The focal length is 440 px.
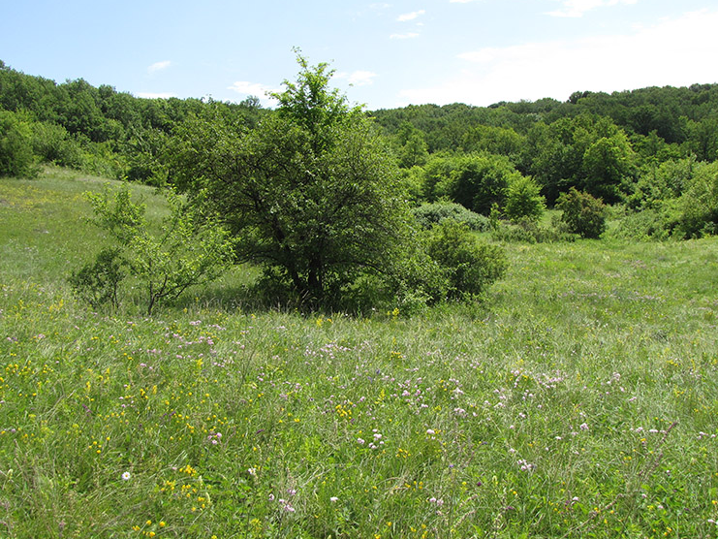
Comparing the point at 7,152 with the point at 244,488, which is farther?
the point at 7,152

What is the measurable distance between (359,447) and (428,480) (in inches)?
27.3

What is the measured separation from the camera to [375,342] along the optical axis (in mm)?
7188

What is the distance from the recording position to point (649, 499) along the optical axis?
3.28 metres

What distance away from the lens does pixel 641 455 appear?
3.80 metres

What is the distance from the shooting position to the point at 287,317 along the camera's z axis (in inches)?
355

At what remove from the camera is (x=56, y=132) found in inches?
2667

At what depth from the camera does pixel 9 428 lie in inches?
128

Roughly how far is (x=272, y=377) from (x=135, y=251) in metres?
6.06

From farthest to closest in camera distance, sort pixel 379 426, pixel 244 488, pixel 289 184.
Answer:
1. pixel 289 184
2. pixel 379 426
3. pixel 244 488

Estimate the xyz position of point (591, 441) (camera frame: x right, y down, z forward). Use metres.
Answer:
(2.16, 1.59, 4.07)

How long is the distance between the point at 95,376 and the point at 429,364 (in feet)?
12.6

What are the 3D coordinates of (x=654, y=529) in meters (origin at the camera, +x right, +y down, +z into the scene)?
(2.01, 1.76, 2.98)

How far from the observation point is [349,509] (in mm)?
3099

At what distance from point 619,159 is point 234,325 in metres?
82.8

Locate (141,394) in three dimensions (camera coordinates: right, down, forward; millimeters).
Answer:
(-1863, 1068, 3980)

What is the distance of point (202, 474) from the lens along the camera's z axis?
326 cm

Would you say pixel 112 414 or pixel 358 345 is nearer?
pixel 112 414

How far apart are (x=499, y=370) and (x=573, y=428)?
1.67 meters

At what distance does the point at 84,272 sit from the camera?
9557 millimetres

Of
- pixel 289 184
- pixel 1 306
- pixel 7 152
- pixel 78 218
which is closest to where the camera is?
pixel 1 306

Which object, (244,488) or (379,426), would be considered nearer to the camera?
(244,488)

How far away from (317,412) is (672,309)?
16.0 metres
